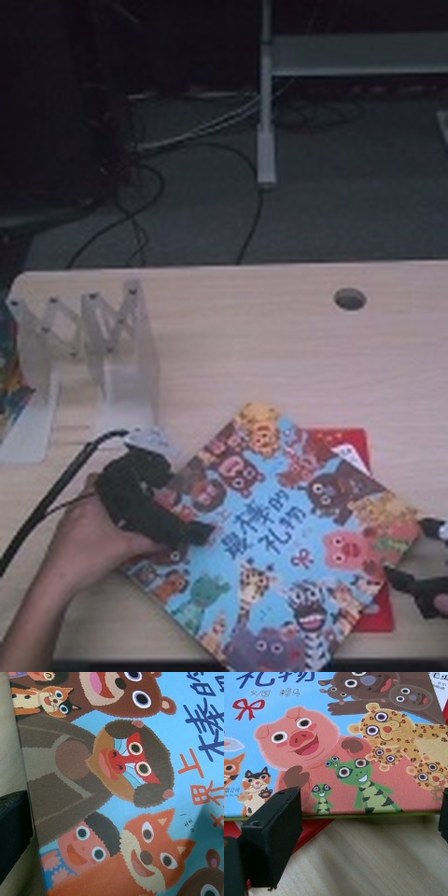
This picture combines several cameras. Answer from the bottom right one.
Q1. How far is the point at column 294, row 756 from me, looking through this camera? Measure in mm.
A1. approximately 107 millimetres

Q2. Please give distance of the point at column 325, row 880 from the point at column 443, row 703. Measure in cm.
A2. approximately 15 centimetres

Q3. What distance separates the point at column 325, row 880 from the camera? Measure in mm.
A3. approximately 112 millimetres

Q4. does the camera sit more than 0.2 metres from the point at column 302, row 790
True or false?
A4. false

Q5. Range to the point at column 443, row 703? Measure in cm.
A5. approximately 14 centimetres

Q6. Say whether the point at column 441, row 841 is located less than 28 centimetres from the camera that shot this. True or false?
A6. true

